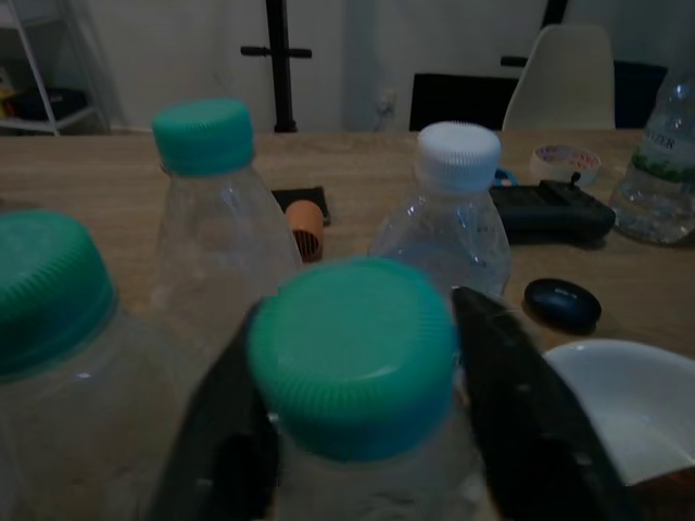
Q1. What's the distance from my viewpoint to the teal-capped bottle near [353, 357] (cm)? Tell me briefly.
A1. The range from the camera to the teal-capped bottle near [353, 357] is 6.8cm.

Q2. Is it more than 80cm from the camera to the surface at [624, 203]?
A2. no

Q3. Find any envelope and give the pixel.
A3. I can't spot any envelope.

